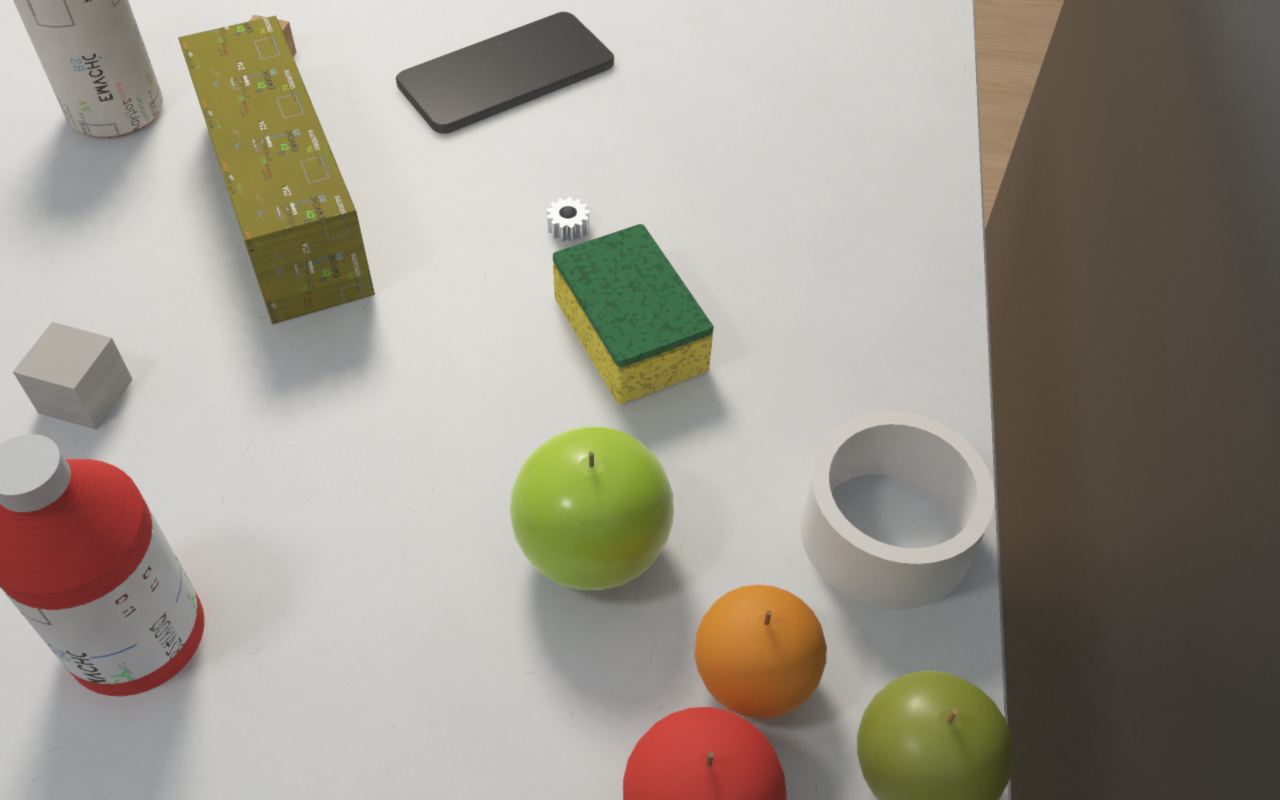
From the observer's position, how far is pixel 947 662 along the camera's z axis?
62.2cm

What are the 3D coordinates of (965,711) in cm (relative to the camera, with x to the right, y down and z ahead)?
(14.3, 13.7, 53.9)

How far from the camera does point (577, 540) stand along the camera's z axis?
588mm

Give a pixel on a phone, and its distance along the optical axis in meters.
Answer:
(503, 71), 0.885 meters

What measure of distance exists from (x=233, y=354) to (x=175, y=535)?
4.93 inches

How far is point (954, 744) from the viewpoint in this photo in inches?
20.88

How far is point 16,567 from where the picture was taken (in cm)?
51.4

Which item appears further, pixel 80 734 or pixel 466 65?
pixel 466 65

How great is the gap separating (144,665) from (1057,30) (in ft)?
3.05

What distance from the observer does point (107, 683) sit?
589 millimetres

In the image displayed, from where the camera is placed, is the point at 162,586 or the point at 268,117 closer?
the point at 162,586

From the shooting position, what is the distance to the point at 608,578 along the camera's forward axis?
604 millimetres

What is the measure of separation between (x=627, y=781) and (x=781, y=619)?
10.2 centimetres

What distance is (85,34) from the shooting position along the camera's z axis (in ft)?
2.55

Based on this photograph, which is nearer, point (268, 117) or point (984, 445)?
point (984, 445)

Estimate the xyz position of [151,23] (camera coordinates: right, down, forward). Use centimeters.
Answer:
(-36.8, -28.3, 92.3)

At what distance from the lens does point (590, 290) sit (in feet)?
2.35

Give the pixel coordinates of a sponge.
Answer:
(632, 313)

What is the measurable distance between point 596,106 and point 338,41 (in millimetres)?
206
